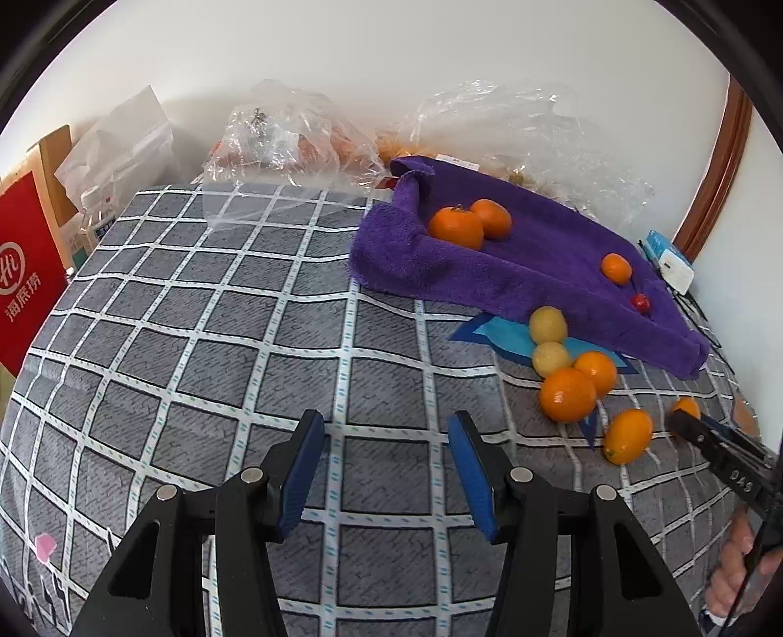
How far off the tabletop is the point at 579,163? 0.102m
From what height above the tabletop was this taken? 0.120m
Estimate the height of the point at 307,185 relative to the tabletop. 0.017m
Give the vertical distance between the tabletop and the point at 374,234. 0.035m
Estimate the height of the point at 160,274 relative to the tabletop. 0.000m
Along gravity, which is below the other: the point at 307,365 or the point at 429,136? The point at 307,365
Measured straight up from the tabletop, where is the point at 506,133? 0.096m
